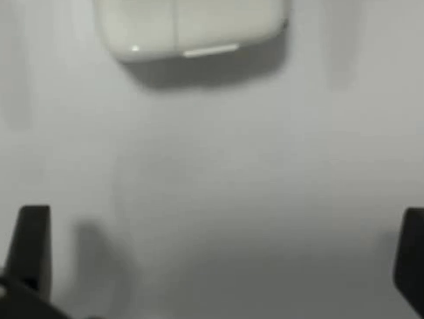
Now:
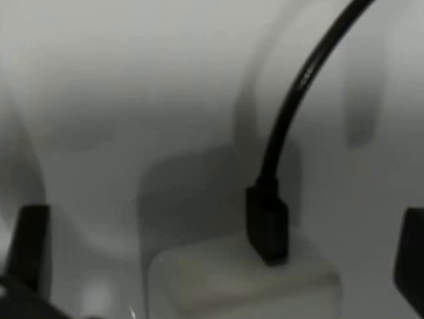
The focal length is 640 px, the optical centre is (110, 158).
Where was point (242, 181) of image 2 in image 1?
out of view
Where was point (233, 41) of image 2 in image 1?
out of view
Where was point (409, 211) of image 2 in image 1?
on the gripper
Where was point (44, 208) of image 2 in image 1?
on the gripper
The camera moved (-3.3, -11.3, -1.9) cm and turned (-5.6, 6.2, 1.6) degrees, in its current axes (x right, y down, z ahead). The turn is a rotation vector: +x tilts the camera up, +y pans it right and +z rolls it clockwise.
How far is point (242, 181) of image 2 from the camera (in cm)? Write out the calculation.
Same point in image 1: out of view, so can't triangulate
Depth ≈ 17.2 cm
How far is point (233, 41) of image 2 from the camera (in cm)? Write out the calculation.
Same point in image 1: out of view, so can't triangulate
Depth ≈ 15.5 cm
